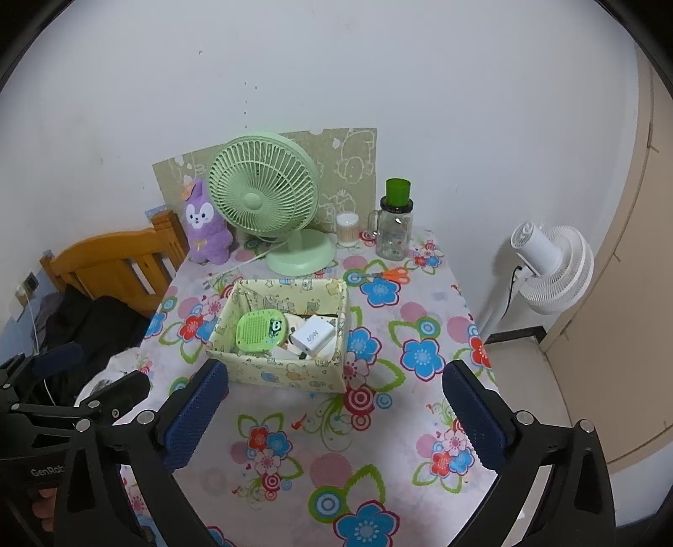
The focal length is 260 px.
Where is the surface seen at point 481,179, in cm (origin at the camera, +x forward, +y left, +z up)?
(60.0, -41.6, 30.8)

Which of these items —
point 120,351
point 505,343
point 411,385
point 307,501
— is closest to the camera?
point 307,501

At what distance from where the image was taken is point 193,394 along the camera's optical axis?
8.2 cm

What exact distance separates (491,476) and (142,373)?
0.44 m

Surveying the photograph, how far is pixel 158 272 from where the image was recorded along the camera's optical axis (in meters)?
0.75

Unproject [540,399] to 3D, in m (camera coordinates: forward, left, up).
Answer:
(0.942, -1.083, -0.588)

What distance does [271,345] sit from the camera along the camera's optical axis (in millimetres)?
393

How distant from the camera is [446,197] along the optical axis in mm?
647

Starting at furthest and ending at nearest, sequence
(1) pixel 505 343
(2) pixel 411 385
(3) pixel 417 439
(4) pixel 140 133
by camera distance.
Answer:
(1) pixel 505 343
(4) pixel 140 133
(2) pixel 411 385
(3) pixel 417 439

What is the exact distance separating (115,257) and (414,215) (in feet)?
3.38

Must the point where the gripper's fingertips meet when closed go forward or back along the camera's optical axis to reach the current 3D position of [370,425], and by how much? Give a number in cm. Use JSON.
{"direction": "forward", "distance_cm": 21.7}

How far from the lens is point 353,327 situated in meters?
0.48

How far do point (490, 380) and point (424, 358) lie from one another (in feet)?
0.43

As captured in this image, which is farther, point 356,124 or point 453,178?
point 453,178

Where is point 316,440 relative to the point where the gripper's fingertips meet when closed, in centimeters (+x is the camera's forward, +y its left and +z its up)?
(20.5, 2.8, -18.8)

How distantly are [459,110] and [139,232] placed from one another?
38.48 inches

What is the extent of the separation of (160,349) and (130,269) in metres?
0.54

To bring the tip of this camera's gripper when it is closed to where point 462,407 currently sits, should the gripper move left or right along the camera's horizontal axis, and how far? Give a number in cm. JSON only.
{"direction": "right", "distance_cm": 5.1}

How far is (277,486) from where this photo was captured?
0.28 metres

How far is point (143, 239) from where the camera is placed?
645mm

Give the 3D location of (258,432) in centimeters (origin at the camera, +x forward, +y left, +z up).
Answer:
(34.3, 11.8, -22.3)

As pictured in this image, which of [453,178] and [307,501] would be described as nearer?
[307,501]

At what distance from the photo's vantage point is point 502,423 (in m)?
0.06

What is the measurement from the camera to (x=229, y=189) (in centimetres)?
40.0

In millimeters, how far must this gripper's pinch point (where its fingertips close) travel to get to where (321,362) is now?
200

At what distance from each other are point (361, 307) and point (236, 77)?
597 mm
